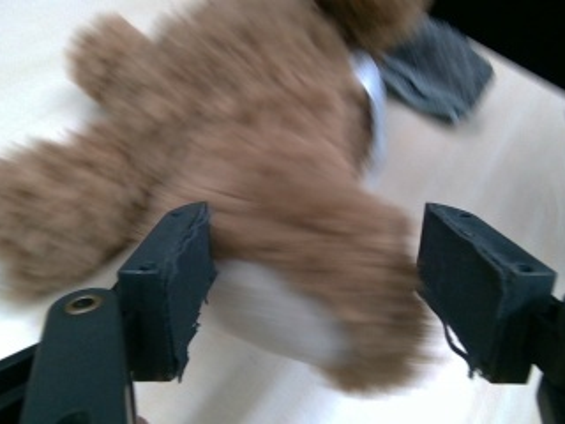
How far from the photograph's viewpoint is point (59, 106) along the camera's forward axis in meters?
0.26

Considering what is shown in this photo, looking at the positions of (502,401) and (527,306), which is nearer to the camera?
(527,306)

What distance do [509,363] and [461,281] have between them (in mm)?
17

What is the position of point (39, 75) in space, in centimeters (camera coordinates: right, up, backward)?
(-17.7, 10.0, -27.7)

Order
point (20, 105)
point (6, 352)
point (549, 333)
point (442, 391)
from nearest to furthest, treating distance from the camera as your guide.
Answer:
point (549, 333)
point (6, 352)
point (442, 391)
point (20, 105)

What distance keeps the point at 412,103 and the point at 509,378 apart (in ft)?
0.99

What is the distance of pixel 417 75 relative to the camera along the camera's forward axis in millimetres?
340

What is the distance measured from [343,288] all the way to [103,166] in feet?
0.51

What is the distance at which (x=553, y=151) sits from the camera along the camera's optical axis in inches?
13.75

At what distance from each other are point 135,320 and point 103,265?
15.3 cm

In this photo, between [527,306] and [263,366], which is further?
[263,366]

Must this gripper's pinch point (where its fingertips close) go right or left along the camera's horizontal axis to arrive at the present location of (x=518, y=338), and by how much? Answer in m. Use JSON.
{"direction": "right", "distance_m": 0.033}

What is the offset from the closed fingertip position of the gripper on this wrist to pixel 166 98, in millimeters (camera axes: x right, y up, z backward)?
(-62, 59, -61)

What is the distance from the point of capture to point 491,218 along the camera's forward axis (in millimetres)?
286

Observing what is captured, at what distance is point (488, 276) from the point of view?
2.83 inches

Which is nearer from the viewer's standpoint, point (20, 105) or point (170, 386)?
point (170, 386)

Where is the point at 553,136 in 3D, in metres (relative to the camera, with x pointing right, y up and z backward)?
(0.259, 0.072, -0.363)

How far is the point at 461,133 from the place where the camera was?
33.9cm

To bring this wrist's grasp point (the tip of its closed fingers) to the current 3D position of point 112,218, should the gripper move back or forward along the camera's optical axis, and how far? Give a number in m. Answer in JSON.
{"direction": "forward", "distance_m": 0.082}

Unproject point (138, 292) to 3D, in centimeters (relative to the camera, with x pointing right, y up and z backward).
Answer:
(-2.6, -1.5, -6.9)

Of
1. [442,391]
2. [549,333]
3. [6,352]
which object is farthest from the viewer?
[442,391]

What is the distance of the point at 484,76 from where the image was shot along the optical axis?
1.104 ft

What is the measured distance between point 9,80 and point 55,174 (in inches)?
5.39

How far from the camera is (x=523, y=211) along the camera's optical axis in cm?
29.6

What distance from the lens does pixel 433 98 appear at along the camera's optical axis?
333mm

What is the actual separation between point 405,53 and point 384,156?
0.11 metres

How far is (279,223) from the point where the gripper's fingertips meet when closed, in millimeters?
20
